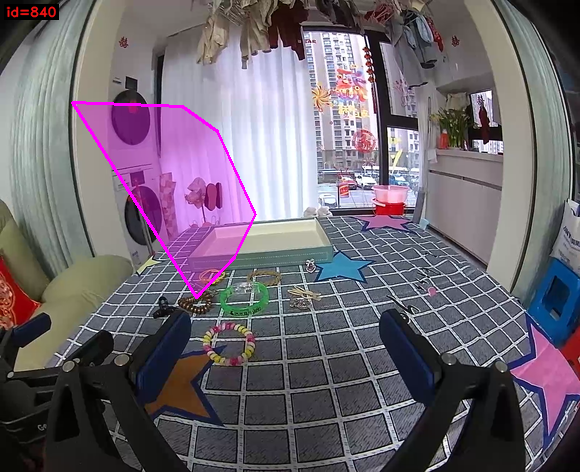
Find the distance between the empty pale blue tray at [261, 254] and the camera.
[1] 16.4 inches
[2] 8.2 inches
1
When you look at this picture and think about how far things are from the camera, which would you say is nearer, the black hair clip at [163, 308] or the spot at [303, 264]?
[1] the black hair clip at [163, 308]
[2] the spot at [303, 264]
1
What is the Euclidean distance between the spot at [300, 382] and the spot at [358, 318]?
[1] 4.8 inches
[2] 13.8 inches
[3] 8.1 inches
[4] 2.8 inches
1
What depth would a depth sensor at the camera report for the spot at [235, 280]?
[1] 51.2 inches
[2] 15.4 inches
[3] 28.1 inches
2
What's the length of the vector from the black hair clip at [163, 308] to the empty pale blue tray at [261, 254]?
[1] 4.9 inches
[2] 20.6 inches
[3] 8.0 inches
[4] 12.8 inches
3
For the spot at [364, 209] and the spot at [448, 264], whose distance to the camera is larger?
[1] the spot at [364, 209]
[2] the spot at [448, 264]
1
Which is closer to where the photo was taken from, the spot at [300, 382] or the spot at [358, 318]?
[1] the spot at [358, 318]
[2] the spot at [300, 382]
2
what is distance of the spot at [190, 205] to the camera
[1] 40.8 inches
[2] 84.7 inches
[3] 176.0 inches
2
